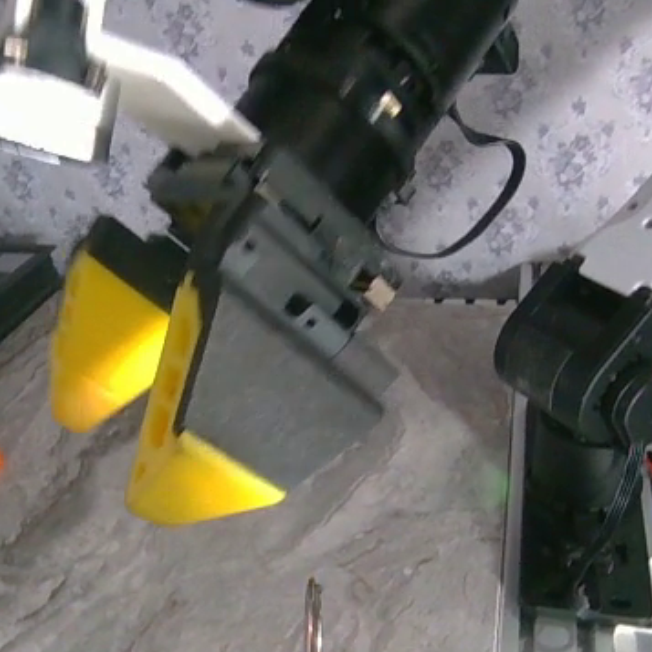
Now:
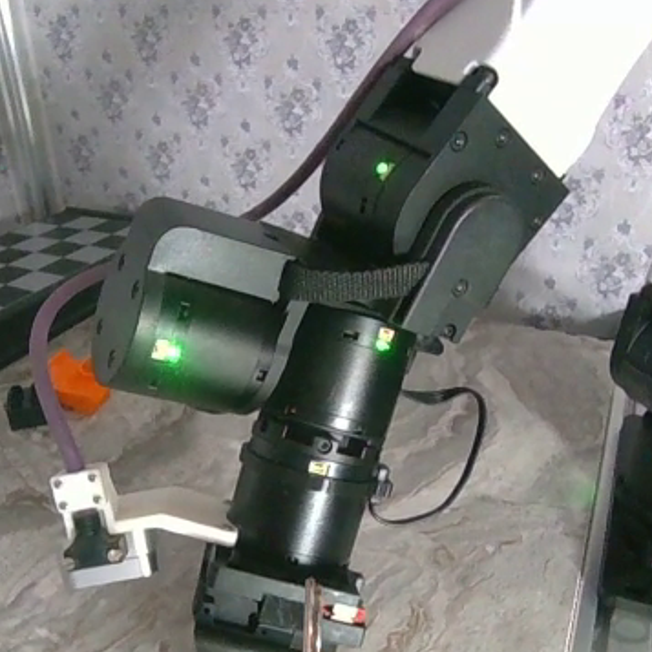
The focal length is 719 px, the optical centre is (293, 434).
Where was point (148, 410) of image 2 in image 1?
[44, 471]
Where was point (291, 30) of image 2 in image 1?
[122, 21]
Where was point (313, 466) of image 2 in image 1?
moved
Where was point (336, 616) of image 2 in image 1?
out of view
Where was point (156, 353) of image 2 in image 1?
moved
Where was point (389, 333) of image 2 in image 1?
moved
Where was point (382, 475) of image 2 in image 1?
moved
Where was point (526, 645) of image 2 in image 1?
out of view
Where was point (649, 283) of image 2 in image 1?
moved
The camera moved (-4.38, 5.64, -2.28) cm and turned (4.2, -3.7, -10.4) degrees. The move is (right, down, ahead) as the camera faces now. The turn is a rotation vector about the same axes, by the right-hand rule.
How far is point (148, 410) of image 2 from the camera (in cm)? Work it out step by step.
Match in image 1: (44, 471)
Lens distortion: small
Corrected for the turn = (44, 471) rotated by (-4.2, 3.7, 10.4) degrees = (87, 482)
Shift in y = 482 - 410 = 72 px
Pixels from centre = 482 - 434 = 48 px
Depth = (focal length * move down - pixels from centre * move ahead) / shift = (719 * 5.64 - 48 * (-2.28)) / 72 = (4055.16 - (-109.44)) / 72 = 4164.6 / 72 = 57.8 cm
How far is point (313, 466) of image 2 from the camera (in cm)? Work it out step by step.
Match in image 1: it moved, so can't triangulate
Estimated depth ~ 28.0 cm
